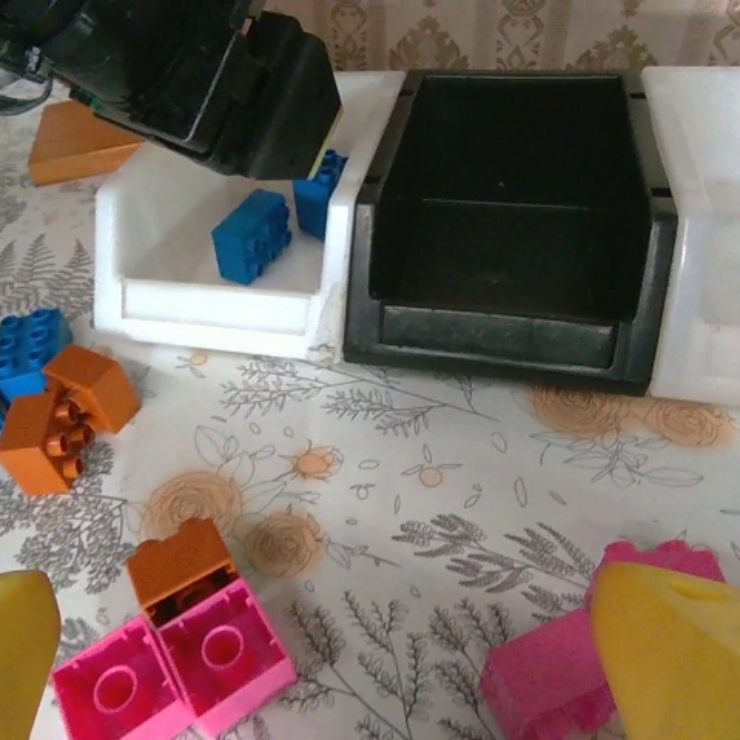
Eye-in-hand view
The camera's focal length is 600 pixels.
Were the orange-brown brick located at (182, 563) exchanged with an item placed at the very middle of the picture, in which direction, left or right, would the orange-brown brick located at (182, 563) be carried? right
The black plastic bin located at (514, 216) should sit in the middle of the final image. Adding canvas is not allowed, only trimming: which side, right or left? left
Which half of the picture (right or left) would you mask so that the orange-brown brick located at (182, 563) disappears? left
